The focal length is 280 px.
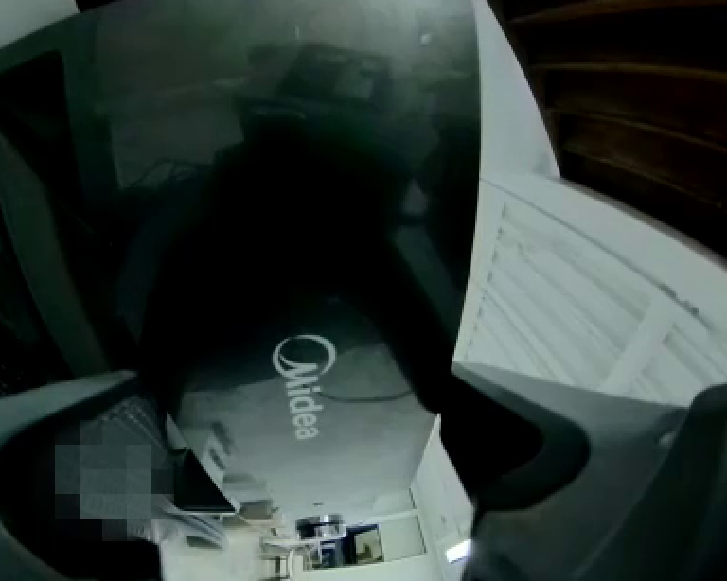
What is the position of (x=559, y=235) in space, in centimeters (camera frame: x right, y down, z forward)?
(151.1, -35.7, 201.6)

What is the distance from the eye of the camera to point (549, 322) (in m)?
2.277

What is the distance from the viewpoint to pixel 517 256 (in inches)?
100.89

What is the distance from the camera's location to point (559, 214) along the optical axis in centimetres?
170.1

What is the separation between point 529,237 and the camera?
235.9 centimetres

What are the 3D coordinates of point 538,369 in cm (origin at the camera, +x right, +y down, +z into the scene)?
(155.4, 74.4, 245.9)

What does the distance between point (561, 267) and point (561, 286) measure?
146 mm

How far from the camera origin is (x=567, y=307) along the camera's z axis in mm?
2073

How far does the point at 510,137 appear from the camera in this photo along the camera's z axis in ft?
5.083

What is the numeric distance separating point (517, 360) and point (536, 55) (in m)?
2.540

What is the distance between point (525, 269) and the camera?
248.9 cm

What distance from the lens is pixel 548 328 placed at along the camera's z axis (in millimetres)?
2308

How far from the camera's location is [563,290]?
2085 mm

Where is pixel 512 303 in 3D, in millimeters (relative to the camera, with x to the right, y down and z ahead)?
(1442, 163, 2741)
